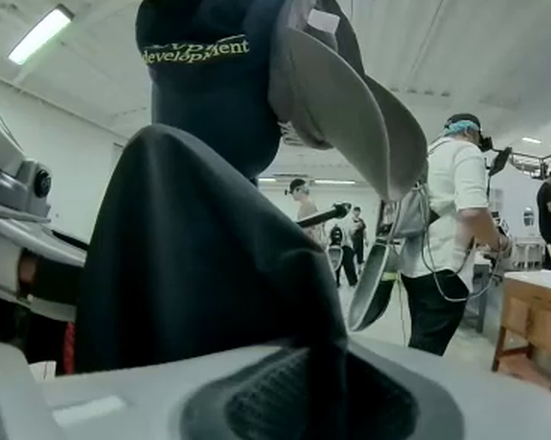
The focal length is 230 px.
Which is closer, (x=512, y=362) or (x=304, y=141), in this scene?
(x=304, y=141)

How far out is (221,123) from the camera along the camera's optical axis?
6.77 inches

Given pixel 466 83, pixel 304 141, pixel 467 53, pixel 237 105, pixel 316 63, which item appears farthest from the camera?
pixel 466 83

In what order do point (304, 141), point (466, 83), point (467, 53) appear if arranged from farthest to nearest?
point (466, 83) > point (467, 53) > point (304, 141)

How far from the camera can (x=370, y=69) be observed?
213.4 centimetres

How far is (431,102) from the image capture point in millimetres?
2259

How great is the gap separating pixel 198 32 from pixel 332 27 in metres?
0.129

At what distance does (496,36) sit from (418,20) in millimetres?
774

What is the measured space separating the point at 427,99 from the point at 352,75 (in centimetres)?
321.7

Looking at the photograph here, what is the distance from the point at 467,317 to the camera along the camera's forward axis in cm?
178.8

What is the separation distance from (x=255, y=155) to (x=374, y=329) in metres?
2.517

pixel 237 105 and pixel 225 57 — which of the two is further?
pixel 237 105

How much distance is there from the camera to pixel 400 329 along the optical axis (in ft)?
6.534

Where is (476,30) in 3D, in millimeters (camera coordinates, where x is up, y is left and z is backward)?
(1718, -1640, -1121)

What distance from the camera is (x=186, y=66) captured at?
14.6 centimetres

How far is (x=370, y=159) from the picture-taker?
0.444 ft

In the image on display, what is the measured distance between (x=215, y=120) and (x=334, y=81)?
3.68 inches

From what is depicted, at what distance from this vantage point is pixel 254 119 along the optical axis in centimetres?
18.0

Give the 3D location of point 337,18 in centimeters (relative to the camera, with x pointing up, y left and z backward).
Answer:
(20.9, -5.2, -18.2)

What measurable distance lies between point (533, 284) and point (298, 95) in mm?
1599

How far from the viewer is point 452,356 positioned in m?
1.329

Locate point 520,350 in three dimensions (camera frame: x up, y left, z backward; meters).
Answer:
(-0.997, -1.718, -0.900)

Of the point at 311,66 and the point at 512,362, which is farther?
the point at 512,362
